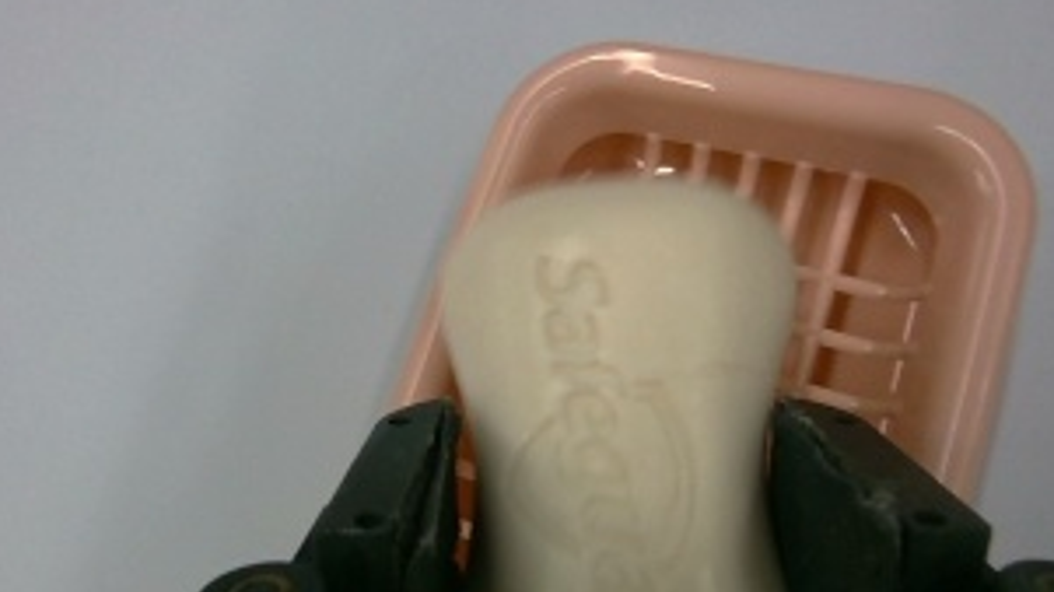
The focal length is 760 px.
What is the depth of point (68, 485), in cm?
17.7
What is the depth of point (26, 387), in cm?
18.6
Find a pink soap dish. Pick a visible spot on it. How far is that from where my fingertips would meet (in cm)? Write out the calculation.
Where the fingertips would meet: pixel (618, 453), depth ≈ 11.4 cm
Pink soap dish: pixel (880, 166), depth ≈ 11.8 cm
Forward = object depth − fingertip depth = 11.8 − 11.4 = 0.4 cm
Right of the fingertips ≈ 4.1 cm
Down from the fingertips ≈ -4.4 cm
Distance = √(forward² + right² + down²) = √(0.4² + 4.1² + (-4.4)²) = 6.0 cm
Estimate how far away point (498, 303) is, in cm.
8.5
